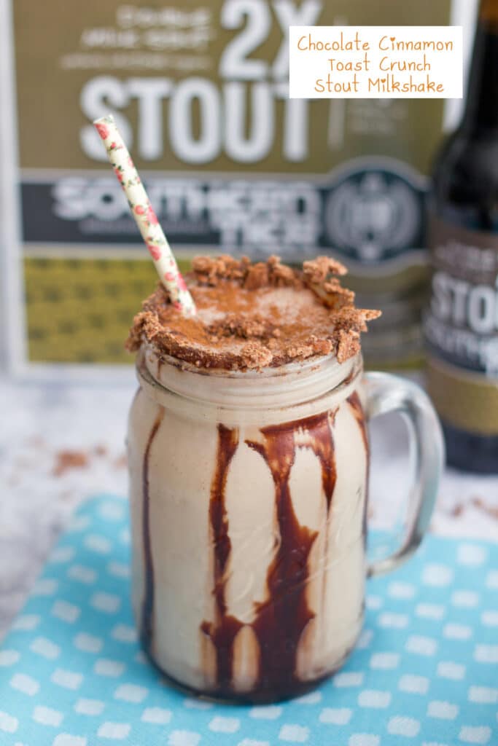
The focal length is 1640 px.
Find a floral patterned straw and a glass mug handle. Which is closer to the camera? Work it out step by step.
Floral patterned straw: pixel (144, 216), depth ≈ 54.1 cm
Glass mug handle: pixel (421, 449), depth ≈ 59.6 cm
Depths: 54.1 < 59.6
Answer: floral patterned straw
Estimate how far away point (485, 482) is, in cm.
74.3
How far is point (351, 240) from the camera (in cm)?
79.6
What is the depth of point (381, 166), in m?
0.78
